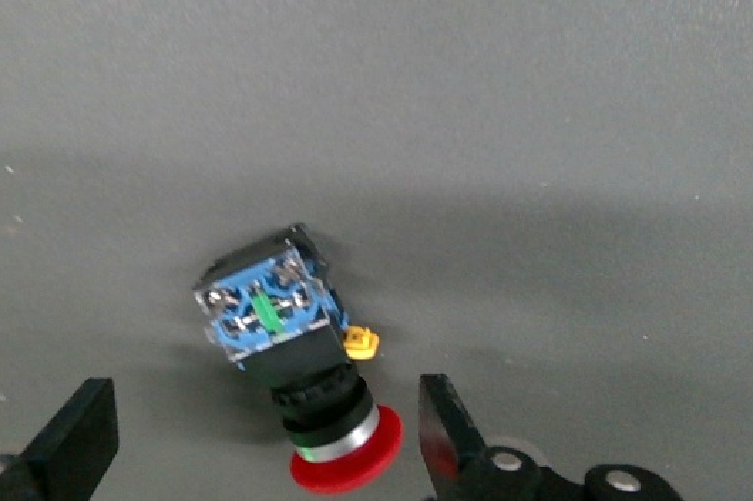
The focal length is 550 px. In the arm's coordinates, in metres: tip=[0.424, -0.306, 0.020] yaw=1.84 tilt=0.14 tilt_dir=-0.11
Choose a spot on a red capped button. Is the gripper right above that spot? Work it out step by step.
Red capped button: pixel (292, 366)
Going straight down, the gripper lands at: (271, 410)
Gap right in the picture: about 0.007 m
Gap up in the picture: about 0.017 m
Picture right, in the arm's axes = (cos(yaw), sin(yaw)) = (cos(1.84), sin(1.84)) = (-0.266, 0.964)
Picture up, in the arm's axes = (-sin(yaw), cos(yaw)) = (-0.964, -0.266)
Move = gap right * picture right + gap up * picture up = 0.007 * (-0.266, 0.964) + 0.017 * (-0.964, -0.266) = (-0.018, 0.002) m
Target = tip + move = (0.424, -0.306) + (-0.018, 0.002) = (0.406, -0.304) m
Length of the move = sqrt((-0.018)^2 + 0.002^2) = 0.018 m
Lined up (within 0.02 m)? 0.018 < 0.02, so yes
